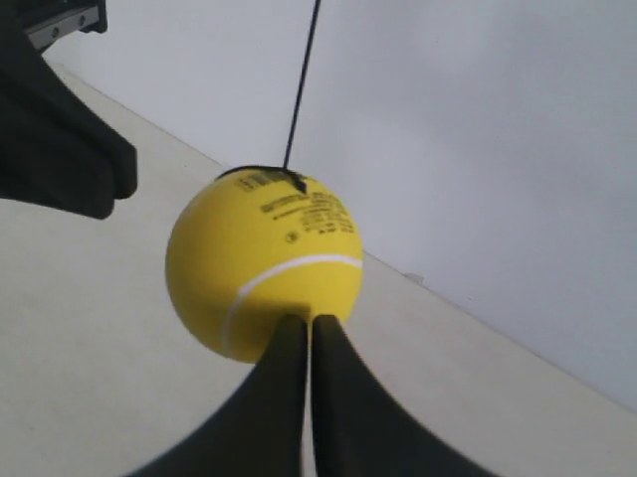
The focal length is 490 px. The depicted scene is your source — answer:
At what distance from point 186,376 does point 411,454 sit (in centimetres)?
32.5

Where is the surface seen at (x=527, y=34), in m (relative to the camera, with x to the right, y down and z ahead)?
(0.162, -0.142, 0.381)

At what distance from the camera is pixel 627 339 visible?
0.407 metres

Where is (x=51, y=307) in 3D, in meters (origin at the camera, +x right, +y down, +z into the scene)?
(-0.209, 0.071, 0.390)

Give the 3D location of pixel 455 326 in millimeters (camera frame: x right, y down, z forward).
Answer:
(133, 104, 473)

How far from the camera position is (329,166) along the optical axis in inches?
21.31

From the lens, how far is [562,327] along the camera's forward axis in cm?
43.9

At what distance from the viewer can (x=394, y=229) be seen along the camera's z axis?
0.516 m

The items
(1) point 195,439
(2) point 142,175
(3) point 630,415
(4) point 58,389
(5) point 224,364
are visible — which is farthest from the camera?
(2) point 142,175

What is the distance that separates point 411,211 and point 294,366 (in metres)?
0.420

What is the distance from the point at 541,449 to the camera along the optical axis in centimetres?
36.7

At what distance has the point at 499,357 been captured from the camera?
0.447 metres

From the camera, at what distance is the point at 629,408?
423 millimetres

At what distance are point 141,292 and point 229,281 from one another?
34.0 cm

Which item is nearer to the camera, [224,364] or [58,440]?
[58,440]

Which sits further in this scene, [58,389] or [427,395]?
[427,395]

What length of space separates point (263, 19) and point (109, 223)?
0.882 feet

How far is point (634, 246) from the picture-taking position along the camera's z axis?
382 millimetres

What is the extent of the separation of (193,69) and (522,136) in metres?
0.408

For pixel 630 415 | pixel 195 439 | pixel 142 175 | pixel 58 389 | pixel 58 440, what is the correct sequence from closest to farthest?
pixel 195 439
pixel 58 440
pixel 58 389
pixel 630 415
pixel 142 175

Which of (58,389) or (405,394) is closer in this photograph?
(58,389)

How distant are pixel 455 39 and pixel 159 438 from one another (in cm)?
37.7

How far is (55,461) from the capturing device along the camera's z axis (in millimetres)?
290
